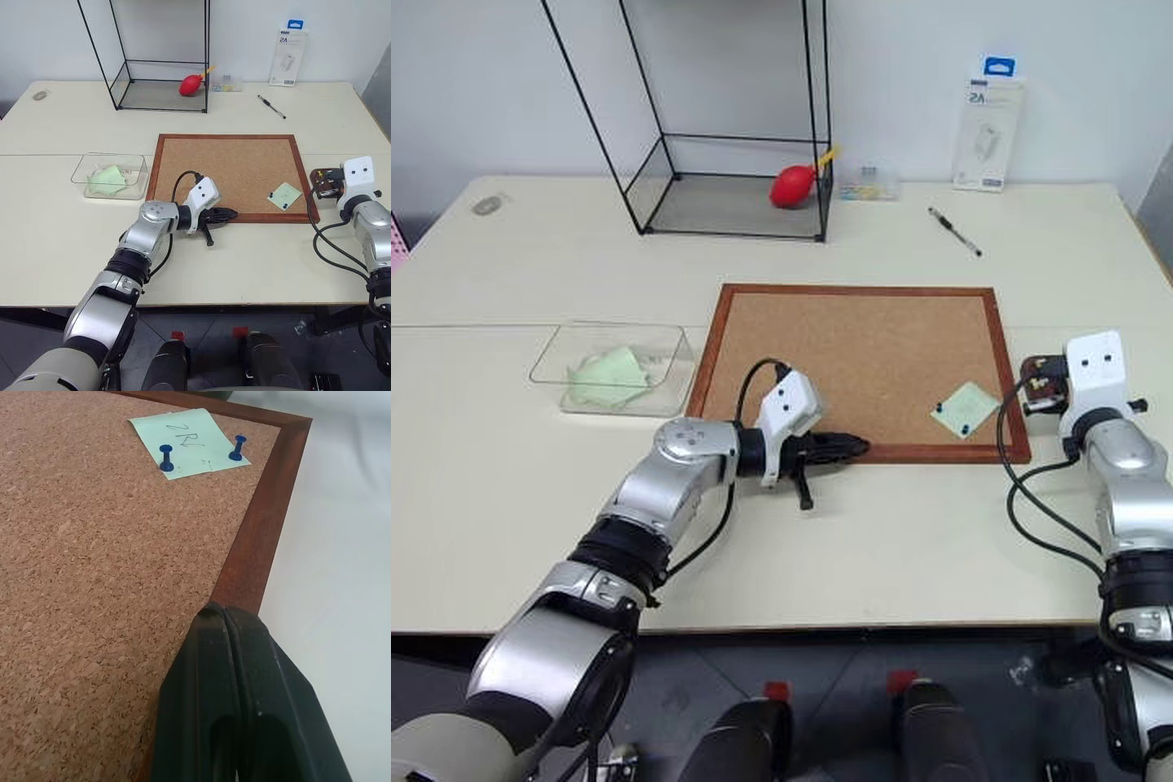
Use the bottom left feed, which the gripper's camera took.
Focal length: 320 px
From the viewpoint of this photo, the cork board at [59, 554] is 12.5 centimeters away.
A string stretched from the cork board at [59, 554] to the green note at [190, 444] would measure 10.8 centimeters.
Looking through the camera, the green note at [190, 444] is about 18.9 centimeters away.
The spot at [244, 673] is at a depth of 6.6 centimeters.
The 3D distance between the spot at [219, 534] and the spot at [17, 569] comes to 8.1 centimeters.
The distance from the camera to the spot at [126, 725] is 8.7 centimeters.
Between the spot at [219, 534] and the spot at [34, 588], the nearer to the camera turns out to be the spot at [34, 588].
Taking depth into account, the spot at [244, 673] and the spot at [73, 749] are 5.1 centimeters apart.
